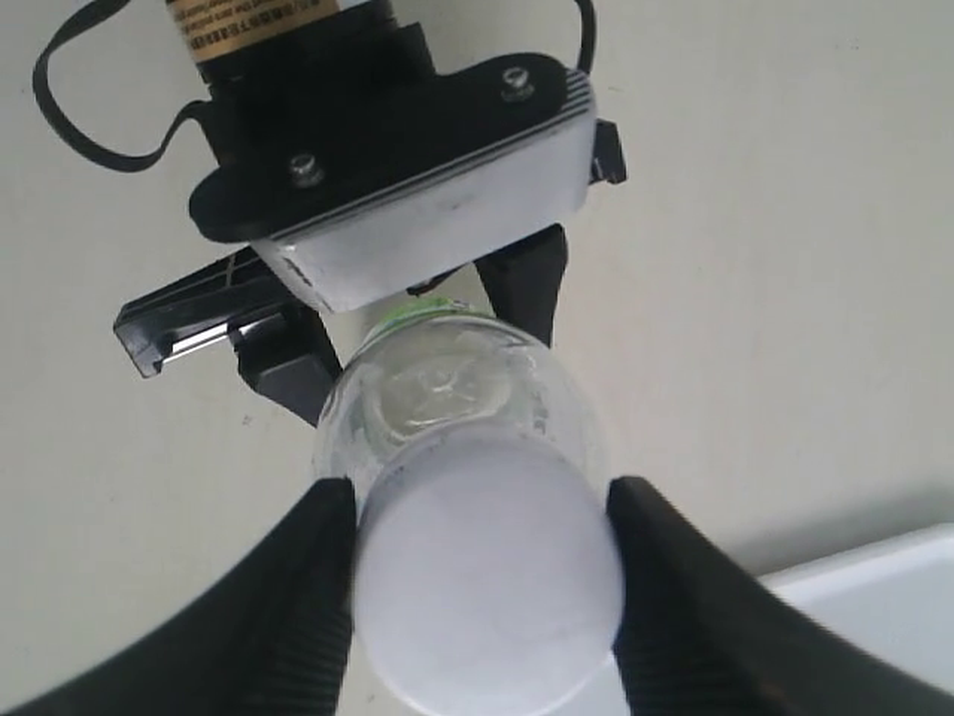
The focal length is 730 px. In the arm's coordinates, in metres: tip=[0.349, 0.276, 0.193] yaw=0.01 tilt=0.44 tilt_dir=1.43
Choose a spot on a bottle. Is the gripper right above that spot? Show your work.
Bottle: pixel (462, 433)
Spot straight below the gripper: (483, 541)
Gap right in the picture ≈ -0.005 m
Gap up in the picture ≈ 0.018 m
Picture right, in the arm's axes = (cos(yaw), sin(yaw)) = (cos(0.01), sin(0.01)) = (1.000, 0.010)
Picture up, in the arm's axes = (-sin(yaw), cos(yaw)) = (-0.010, 1.000)
Move = gap right × picture right + gap up × picture up = -0.005 × (1.000, 0.010) + 0.018 × (-0.010, 1.000) = (-0.005, 0.018) m
Goal = tip + move = (0.349, 0.276) + (-0.005, 0.018) = (0.344, 0.294) m
Length of the move = √((-0.005)² + 0.018²) = 0.019 m
Lined up (within 0.02 m)? 0.019 < 0.02, so yes
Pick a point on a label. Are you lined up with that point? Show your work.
Label: pixel (216, 29)
Spot straight below the gripper: (483, 541)
Gap right in the picture ≈ -0.059 m
Gap up in the picture ≈ 0.107 m
Picture right, in the arm's axes = (cos(yaw), sin(yaw)) = (cos(0.01), sin(0.01)) = (1.000, 0.010)
Picture up, in the arm's axes = (-sin(yaw), cos(yaw)) = (-0.010, 1.000)
Move = gap right × picture right + gap up × picture up = -0.059 × (1.000, 0.010) + 0.107 × (-0.010, 1.000) = (-0.060, 0.106) m
Goal = tip + move = (0.349, 0.276) + (-0.060, 0.106) = (0.289, 0.382) m
Length of the move = √((-0.060)² + 0.106²) = 0.122 m
Lined up (within 0.02 m)? 0.122 ≥ 0.02, so no
